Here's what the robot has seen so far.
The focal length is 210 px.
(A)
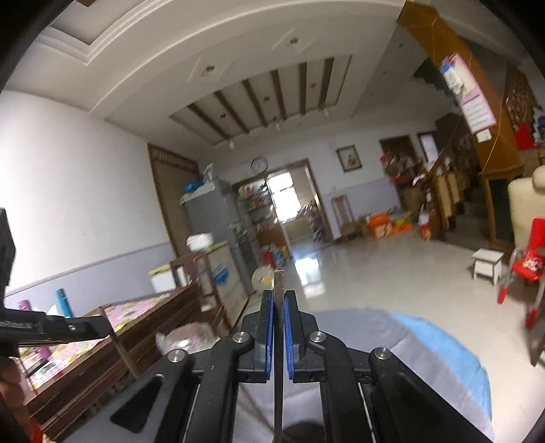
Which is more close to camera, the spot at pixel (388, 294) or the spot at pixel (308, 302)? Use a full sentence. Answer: Looking at the spot at pixel (388, 294) and the spot at pixel (308, 302), the camera sits closer to the spot at pixel (388, 294).
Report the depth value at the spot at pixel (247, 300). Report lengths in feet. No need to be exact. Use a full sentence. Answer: Relative to the camera, the spot at pixel (247, 300) sits at a depth of 9 feet.
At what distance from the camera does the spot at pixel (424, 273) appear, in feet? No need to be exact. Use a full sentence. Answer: The spot at pixel (424, 273) is at a depth of 6 feet.
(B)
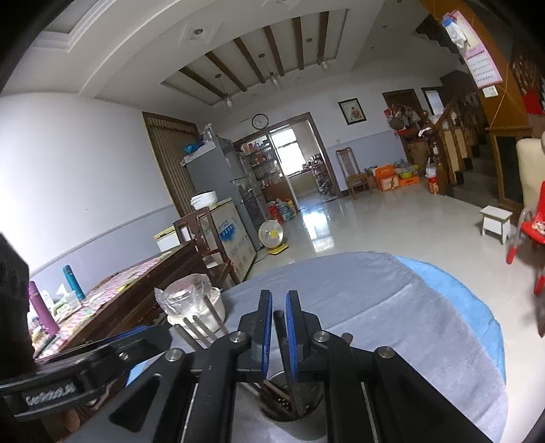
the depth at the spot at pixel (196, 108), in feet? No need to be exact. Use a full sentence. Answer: The camera depth at the spot at pixel (196, 108) is 10 feet.
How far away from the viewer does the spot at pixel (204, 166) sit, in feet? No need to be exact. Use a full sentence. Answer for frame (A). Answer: The spot at pixel (204, 166) is at a depth of 13 feet.
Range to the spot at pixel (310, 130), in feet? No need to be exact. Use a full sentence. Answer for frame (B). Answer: The camera sees the spot at pixel (310, 130) at a depth of 14 feet.
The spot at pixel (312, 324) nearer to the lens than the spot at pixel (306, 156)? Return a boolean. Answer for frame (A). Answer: True
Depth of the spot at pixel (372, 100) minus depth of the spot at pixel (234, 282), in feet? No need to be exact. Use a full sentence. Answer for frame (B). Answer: From the camera, the spot at pixel (372, 100) is more distant than the spot at pixel (234, 282) by 6 feet.
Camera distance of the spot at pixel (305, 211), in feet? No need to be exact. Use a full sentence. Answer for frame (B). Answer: The spot at pixel (305, 211) has a depth from the camera of 14 feet.
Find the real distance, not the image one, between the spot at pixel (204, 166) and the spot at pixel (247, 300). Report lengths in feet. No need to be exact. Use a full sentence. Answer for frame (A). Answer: Between the spot at pixel (204, 166) and the spot at pixel (247, 300), the distance is 10 feet.
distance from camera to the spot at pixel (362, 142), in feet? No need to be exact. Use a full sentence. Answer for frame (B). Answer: The spot at pixel (362, 142) lies at roughly 13 feet from the camera.
